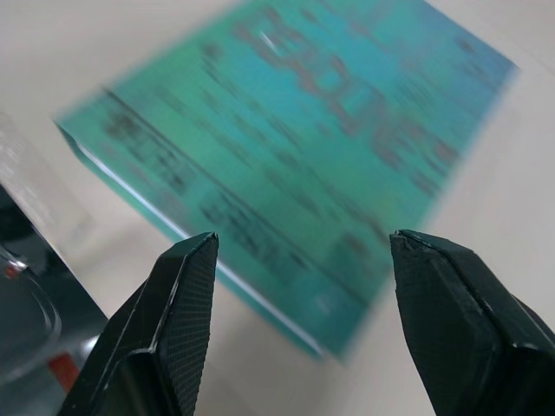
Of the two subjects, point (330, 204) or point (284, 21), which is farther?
point (284, 21)

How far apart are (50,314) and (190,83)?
308 mm

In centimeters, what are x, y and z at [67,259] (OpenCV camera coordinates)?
(-9.4, 2.6, 15.4)

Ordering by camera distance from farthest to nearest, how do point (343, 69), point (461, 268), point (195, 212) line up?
point (343, 69) → point (195, 212) → point (461, 268)

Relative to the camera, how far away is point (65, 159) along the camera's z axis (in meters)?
0.172

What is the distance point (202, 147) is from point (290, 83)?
2.44 inches

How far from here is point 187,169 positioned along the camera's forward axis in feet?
0.486

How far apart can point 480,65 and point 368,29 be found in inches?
3.24

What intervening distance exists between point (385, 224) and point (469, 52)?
161 millimetres

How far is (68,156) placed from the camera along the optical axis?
173mm

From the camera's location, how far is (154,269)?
0.075 m

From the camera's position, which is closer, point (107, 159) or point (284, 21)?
point (107, 159)

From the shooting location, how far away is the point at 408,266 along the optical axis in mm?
88

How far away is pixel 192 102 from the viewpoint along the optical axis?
163 mm

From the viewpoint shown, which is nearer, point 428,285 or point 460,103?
point 428,285

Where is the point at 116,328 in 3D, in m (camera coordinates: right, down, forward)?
(-0.029, 0.023, 0.062)

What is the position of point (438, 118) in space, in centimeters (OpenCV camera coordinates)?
(9.6, -5.0, 19.4)

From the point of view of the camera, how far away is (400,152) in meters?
0.173

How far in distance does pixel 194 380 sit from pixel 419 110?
0.181 metres

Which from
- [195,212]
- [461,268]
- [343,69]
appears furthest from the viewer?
[343,69]

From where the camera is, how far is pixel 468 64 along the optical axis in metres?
0.223

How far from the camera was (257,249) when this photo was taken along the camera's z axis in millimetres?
138

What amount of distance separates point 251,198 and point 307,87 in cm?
7.5
